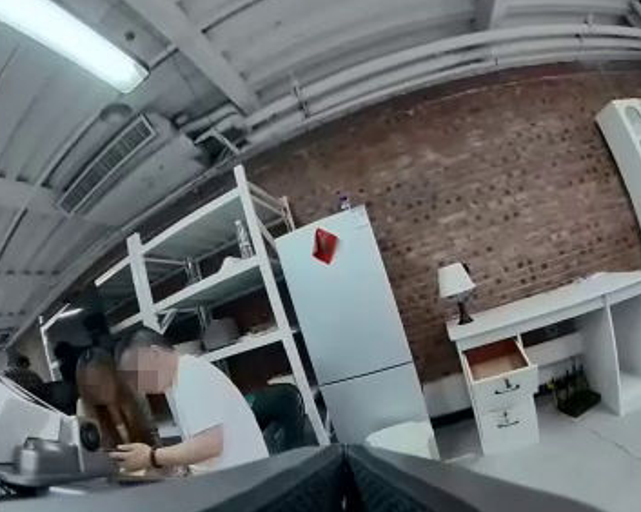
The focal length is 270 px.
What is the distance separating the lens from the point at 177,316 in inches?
94.12

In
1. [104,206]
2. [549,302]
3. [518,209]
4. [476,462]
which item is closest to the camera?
[476,462]

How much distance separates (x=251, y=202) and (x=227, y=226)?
50.3 cm

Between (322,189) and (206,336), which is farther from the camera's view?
(322,189)

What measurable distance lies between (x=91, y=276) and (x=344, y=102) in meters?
3.488

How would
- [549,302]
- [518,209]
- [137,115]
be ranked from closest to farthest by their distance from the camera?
[549,302] → [518,209] → [137,115]

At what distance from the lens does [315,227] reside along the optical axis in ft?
4.934

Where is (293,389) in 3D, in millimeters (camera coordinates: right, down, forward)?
(-133, 603, 1154)

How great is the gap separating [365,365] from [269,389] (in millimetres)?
517

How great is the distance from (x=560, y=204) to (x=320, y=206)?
186.4 centimetres

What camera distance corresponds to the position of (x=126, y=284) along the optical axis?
2294mm

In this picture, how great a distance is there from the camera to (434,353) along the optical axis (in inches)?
70.76

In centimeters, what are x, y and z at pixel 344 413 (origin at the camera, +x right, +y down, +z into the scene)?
(11.9, 85.1, 133.1)

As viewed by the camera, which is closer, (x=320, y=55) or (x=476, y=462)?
(x=476, y=462)

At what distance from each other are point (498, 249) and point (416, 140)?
40.81 inches

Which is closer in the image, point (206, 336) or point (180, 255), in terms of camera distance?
point (206, 336)

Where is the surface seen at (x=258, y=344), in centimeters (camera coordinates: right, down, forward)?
(-35.4, 48.6, 147.7)

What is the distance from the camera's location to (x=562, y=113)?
172.8 centimetres

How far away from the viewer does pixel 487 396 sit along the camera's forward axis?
101.8 cm

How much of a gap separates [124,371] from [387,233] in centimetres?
179.7

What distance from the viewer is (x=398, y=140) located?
2.089 m

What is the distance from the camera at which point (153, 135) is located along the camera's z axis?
6.132 ft

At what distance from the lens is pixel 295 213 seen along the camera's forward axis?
2.260 metres
